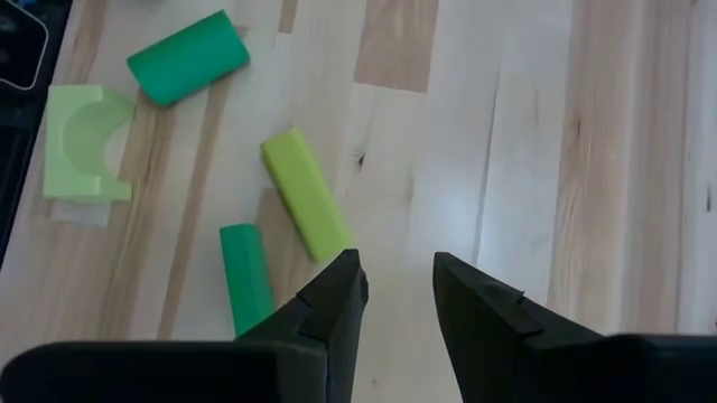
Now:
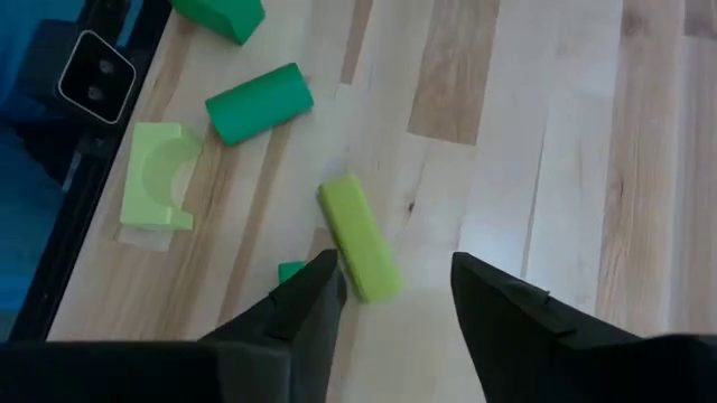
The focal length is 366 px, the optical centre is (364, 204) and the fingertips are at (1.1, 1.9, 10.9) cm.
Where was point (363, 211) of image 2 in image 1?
[308, 167]
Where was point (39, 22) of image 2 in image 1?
out of view
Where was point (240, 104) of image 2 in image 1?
[166, 59]
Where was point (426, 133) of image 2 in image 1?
[374, 82]
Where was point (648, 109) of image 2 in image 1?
[605, 44]
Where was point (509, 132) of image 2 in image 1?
[461, 76]
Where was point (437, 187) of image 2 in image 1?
[388, 138]
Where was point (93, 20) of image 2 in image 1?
out of view
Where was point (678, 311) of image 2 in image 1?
[633, 248]
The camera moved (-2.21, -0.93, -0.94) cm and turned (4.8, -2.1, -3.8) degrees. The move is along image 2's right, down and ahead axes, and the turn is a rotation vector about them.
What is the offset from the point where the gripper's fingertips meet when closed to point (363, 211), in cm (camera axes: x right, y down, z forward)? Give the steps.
Same point in image 1: (308, 167)
Lens distortion: small
Without the rotation = (308, 167) rotated by (-4.8, 2.1, 3.8) degrees = (323, 195)
Disparity in x = 323 - 363 = -40 px
Pixels from centre = 323 - 364 = -41 px
Depth = (focal length * move right - pixels from centre * move ahead) / disparity = (366 * (-2.21) - (-41) * (-0.94)) / (-40) = (-808.86 - 38.54) / (-40) = -847.4 / (-40) = 21.2 cm
Right of the camera = (x - centre x) * depth / focal length = (363 - 364) * 21.2 / 366 = -0.1 cm
Down from the camera = (y - centre y) * depth / focal length = (211 - 204) * 21.2 / 366 = 0.4 cm
Offset = (right, down, depth) - fingertips = (-0.1, 0.4, 21.2) - (1.1, 1.9, 10.9) = (-1.2, -1.5, 10.3) cm
Between the fingers? no
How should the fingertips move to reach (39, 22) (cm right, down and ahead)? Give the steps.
Same point in image 1: out of view, so can't triangulate
Depth: about 21.3 cm
Right of the camera: about -19.1 cm
Down from the camera: about -10.7 cm
Offset = (right, down, depth) - fingertips = (-19.1, -10.7, 21.3) - (1.1, 1.9, 10.9) = (-20.2, -12.6, 10.4) cm
Between the fingers? no
